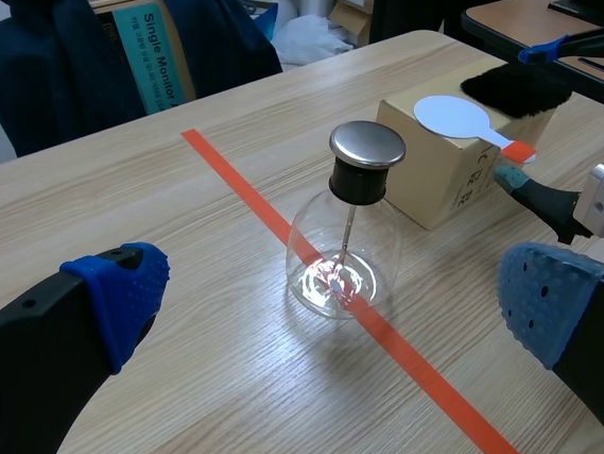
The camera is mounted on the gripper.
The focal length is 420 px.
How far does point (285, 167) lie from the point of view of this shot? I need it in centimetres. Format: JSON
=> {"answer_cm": 48.9}
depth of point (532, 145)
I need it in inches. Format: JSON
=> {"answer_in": 18.5}
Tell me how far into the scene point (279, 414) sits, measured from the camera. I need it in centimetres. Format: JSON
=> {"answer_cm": 29.6}
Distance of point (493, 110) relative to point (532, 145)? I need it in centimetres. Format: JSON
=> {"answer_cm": 10.4}
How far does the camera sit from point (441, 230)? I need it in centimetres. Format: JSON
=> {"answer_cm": 42.9}
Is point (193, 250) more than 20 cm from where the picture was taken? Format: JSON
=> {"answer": true}
